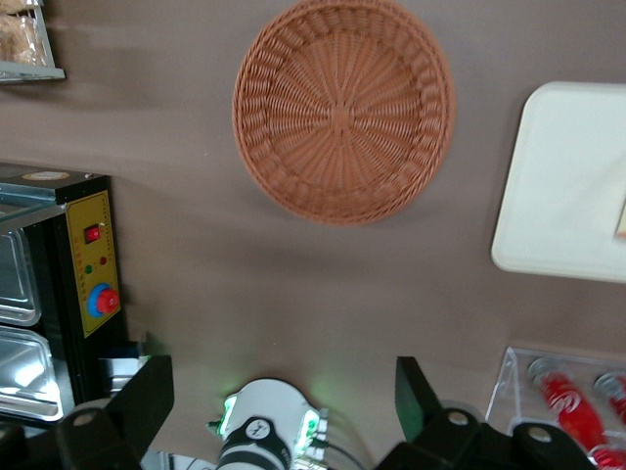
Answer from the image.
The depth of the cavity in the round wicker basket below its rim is 4.6 cm.
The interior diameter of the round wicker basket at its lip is 27.6 cm.
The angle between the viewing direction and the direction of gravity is 21 deg.
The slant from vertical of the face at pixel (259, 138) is 35 deg.
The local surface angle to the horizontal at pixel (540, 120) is 1 deg.
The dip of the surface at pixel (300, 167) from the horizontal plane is 4 deg.
